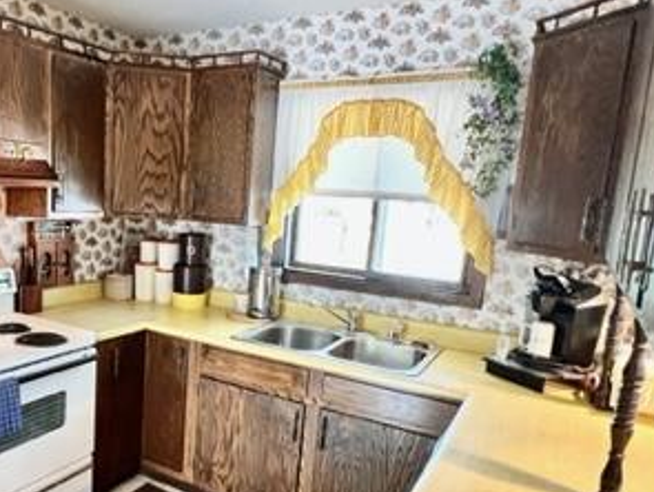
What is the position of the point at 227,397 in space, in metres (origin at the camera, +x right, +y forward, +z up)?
(-0.48, 2.61, -0.72)

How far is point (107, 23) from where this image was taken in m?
3.05

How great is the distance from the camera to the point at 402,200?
300 centimetres

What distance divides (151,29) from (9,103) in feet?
3.96

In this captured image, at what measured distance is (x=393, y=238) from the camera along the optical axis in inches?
119

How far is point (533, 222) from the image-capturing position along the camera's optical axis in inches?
87.2

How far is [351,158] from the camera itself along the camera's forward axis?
308cm

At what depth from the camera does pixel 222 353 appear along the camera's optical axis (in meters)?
2.61

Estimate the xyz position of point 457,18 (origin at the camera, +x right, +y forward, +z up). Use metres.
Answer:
(0.52, 2.81, 0.97)

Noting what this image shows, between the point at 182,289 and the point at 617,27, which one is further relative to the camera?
the point at 182,289

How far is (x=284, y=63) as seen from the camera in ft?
10.1

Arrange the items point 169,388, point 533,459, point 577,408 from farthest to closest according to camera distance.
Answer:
point 169,388, point 577,408, point 533,459

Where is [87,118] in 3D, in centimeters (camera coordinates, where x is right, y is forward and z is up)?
(-116, 263, 61)

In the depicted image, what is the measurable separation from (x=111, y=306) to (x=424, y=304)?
1.63 m

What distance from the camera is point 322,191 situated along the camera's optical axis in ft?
10.2

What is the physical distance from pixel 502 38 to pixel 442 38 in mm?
242

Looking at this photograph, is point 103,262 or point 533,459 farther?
point 103,262

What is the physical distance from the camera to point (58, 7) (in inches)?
108

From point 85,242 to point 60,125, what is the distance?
2.58 feet

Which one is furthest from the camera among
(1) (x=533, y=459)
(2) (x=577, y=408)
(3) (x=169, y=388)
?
(3) (x=169, y=388)

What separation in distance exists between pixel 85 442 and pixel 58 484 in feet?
0.69

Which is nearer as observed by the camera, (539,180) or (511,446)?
(511,446)

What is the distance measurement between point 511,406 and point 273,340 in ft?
3.72
